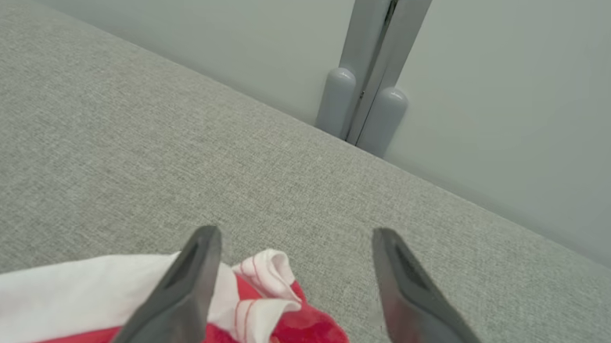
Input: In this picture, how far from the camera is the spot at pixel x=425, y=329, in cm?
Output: 7.5 cm
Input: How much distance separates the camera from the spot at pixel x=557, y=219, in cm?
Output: 51.2 cm
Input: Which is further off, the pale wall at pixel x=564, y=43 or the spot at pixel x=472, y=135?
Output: The spot at pixel x=472, y=135
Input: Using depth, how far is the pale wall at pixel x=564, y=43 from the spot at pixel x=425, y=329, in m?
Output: 0.411 m
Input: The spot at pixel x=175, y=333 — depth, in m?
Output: 0.070 m
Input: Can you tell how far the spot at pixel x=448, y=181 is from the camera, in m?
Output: 0.549 m
